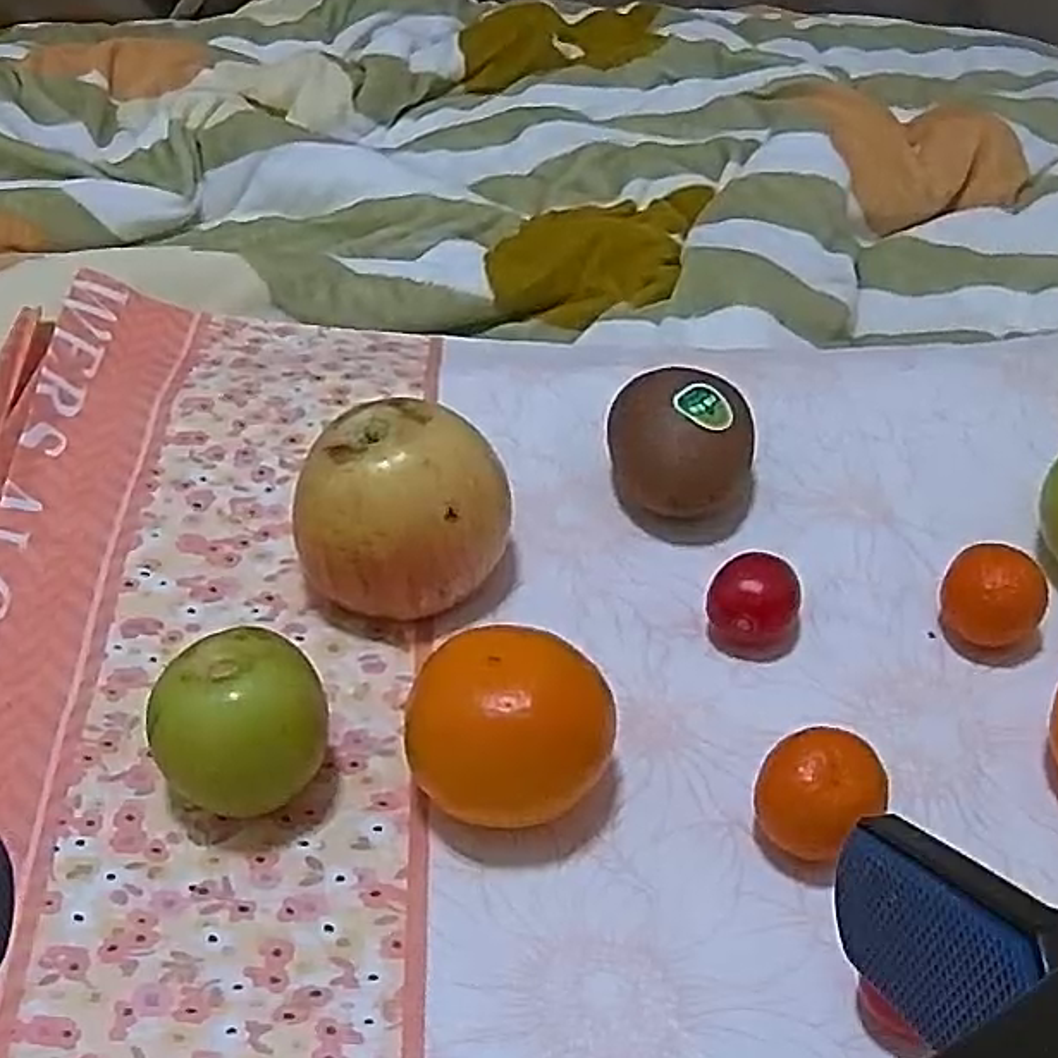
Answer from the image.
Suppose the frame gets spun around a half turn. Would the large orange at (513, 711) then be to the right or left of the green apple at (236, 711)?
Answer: Left
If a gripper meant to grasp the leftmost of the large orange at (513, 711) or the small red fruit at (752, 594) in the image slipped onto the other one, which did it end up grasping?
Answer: The small red fruit
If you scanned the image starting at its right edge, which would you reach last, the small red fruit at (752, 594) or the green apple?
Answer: The green apple
